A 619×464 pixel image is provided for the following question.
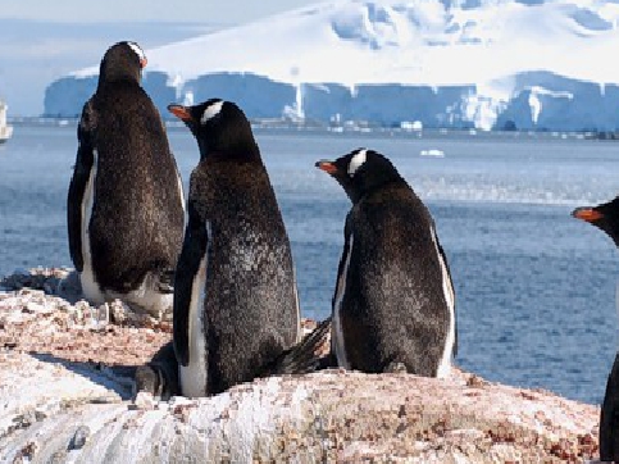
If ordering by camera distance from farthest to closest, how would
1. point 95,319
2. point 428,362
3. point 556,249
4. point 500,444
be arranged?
point 556,249 → point 95,319 → point 428,362 → point 500,444

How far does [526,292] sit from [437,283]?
147 feet

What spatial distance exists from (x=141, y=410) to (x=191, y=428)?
0.51 metres

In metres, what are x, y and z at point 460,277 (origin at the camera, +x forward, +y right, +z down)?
(60.89, 2.71, 0.82)

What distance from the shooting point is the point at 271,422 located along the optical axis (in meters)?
11.0

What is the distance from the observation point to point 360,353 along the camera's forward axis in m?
12.7

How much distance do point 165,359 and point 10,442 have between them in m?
1.64

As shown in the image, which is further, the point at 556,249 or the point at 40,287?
the point at 556,249

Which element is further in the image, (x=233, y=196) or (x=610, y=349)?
(x=610, y=349)

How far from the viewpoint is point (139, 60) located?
56.0 feet

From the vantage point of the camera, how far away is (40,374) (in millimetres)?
12746

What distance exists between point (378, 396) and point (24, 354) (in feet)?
9.00

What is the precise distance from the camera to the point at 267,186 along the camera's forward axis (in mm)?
13437

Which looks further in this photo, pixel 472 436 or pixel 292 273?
pixel 292 273

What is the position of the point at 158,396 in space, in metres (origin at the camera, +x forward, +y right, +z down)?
(12.97, -0.58, 0.63)

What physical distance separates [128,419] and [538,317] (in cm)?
3972

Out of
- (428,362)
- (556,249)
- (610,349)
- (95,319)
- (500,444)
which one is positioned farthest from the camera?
(556,249)

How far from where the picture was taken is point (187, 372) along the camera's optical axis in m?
13.2

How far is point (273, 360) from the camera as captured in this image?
13.3 metres

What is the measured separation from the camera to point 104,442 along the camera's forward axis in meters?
11.1

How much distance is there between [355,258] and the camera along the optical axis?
1282cm

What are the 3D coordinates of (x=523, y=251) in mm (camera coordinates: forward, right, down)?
(74021, 4662, 433)

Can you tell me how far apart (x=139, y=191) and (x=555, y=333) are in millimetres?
32235
